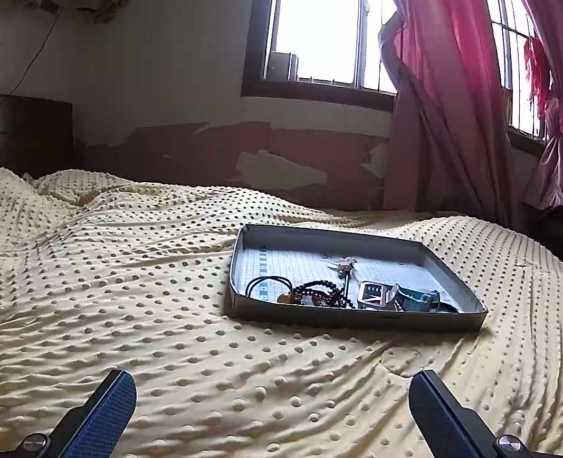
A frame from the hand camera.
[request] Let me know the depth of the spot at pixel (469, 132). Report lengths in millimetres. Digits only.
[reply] 1122
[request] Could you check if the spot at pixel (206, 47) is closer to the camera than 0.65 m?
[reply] no
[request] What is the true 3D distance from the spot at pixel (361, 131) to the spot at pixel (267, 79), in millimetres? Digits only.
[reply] 450
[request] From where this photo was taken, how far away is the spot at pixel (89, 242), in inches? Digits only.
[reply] 17.2
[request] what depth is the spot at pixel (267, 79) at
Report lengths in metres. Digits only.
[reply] 1.291
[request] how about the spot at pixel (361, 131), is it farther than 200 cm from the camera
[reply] no
